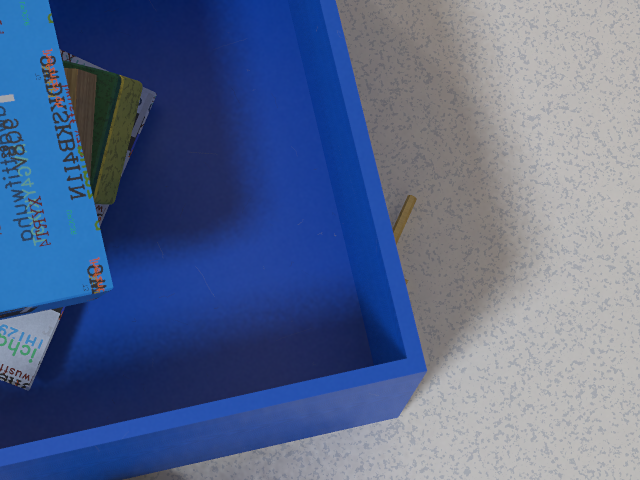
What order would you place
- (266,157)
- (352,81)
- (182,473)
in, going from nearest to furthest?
(352,81), (182,473), (266,157)

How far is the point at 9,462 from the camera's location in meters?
0.420

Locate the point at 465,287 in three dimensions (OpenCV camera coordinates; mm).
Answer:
(77, 25, 610)

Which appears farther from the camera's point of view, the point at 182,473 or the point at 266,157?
the point at 266,157

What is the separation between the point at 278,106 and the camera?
0.633m

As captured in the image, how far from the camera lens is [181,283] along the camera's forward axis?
60.8 cm

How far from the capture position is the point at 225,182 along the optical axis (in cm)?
62.2

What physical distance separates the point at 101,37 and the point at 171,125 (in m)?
0.067

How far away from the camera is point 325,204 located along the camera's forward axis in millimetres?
619

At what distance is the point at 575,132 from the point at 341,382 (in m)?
0.269

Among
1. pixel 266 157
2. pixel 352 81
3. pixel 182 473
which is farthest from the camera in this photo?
pixel 266 157

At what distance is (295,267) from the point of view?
0.610 meters

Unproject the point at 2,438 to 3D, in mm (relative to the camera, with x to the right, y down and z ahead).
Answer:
(-163, 102, 588)

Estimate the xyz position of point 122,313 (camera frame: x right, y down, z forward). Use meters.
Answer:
(-0.104, 0.039, 0.604)

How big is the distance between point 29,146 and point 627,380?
328 millimetres

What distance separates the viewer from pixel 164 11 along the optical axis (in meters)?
0.648

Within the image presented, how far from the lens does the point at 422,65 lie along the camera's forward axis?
0.643 meters

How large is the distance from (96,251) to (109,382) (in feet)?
0.485

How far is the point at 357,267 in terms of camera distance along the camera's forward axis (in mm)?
566

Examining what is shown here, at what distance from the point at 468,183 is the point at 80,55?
0.227 meters

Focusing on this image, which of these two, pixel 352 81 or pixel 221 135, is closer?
pixel 352 81

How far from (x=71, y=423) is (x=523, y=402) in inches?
9.20
